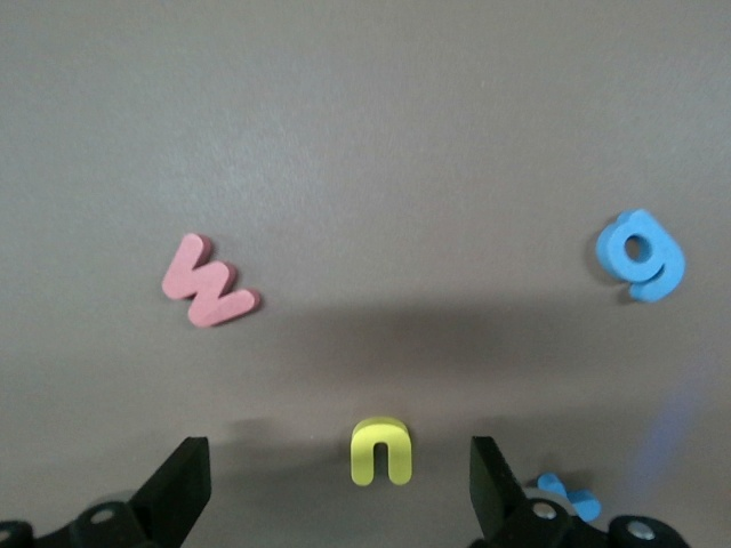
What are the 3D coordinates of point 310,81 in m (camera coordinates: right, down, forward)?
(-0.022, -0.075, 0.166)

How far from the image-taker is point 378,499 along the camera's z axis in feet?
0.58

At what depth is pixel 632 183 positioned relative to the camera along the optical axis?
17.1 centimetres

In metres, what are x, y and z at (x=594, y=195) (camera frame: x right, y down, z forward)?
(0.087, -0.032, 0.171)

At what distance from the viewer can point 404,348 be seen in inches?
6.83

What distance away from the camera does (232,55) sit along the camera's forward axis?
0.17m

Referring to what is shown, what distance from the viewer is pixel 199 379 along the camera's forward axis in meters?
0.17

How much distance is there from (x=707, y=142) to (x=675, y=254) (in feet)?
0.15

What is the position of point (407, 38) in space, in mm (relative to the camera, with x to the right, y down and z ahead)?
(14, -91, 166)

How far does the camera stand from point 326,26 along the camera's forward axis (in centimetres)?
16.5

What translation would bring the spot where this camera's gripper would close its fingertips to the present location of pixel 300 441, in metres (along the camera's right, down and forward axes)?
(-0.017, 0.002, 0.011)

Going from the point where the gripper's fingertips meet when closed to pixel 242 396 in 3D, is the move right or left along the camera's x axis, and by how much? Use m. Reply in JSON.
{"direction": "left", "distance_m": 0.039}

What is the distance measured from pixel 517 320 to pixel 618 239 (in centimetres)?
4.8

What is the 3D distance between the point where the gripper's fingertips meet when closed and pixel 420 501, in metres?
0.04

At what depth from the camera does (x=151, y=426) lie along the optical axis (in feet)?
0.57

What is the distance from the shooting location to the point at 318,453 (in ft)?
0.58

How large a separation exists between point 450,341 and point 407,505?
0.07 metres

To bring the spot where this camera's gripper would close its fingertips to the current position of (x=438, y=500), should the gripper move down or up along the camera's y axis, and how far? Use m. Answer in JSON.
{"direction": "down", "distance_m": 0.027}

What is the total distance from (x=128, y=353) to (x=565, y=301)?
17.3 centimetres

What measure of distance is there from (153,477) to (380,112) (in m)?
0.14

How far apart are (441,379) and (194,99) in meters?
0.14

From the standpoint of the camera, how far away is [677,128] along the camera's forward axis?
0.17 meters
